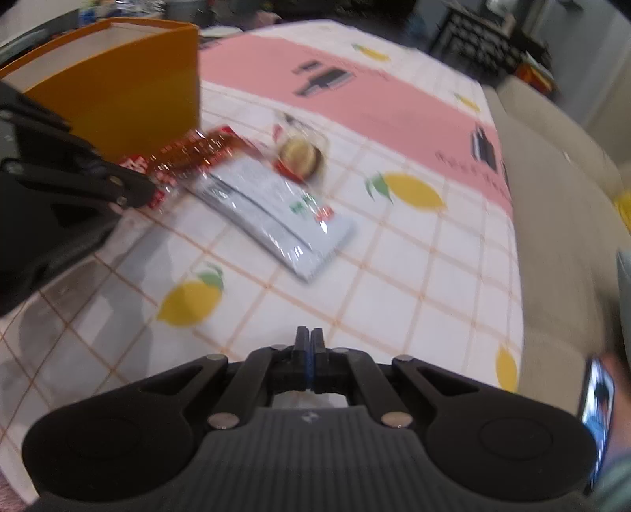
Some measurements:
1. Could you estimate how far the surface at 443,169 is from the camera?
I'd estimate 12.0 inches.
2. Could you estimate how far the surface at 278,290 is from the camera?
I'd estimate 7.3 inches.
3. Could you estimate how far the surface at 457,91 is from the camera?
I'd estimate 21.0 inches.
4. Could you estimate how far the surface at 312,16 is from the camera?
I'd estimate 96.6 inches.
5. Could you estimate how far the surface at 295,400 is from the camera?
I'd estimate 5.4 inches.
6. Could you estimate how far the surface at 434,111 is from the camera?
I'd estimate 16.0 inches.
